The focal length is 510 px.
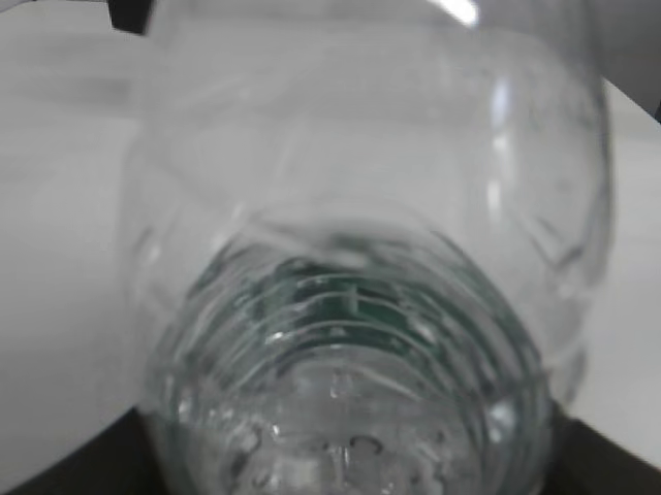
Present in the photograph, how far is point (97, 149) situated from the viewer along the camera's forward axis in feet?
1.019

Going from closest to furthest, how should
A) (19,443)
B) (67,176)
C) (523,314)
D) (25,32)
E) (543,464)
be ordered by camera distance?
(543,464)
(19,443)
(523,314)
(67,176)
(25,32)

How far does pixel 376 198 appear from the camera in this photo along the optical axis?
0.285m

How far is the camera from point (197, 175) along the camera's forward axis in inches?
11.44

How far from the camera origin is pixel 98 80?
0.387 m

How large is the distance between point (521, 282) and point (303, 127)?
0.172 metres

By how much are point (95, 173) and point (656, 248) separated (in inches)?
11.74

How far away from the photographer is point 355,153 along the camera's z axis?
32.0 centimetres

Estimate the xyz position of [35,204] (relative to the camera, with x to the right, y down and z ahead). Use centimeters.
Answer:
(-15.3, -1.3, 26.6)

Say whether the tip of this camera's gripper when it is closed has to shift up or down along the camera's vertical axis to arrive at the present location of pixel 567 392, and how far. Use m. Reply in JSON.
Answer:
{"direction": "down", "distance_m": 0.026}

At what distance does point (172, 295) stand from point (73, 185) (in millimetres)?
108

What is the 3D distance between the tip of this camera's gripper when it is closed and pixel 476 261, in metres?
0.151

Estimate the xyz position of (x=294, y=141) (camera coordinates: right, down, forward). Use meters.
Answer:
(-0.023, -0.056, 0.323)

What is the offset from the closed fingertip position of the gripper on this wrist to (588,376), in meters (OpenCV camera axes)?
(0.094, 0.020, 0.073)

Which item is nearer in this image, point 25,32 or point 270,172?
point 270,172

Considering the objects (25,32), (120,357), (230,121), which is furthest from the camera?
(25,32)

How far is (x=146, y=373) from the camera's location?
0.189 metres

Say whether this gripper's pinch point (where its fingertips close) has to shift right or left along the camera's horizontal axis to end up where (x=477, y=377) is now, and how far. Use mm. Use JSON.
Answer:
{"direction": "right", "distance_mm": 27}

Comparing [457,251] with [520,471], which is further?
[457,251]

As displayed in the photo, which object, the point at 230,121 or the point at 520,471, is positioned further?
the point at 230,121

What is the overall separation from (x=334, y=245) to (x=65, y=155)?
0.579 ft

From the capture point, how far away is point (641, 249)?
25.1 centimetres

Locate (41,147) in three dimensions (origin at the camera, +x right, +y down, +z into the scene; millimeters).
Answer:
(-174, -50, 309)

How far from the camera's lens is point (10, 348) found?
7.70 inches

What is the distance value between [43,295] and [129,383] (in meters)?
0.064

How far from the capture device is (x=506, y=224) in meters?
0.277

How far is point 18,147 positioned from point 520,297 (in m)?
0.296
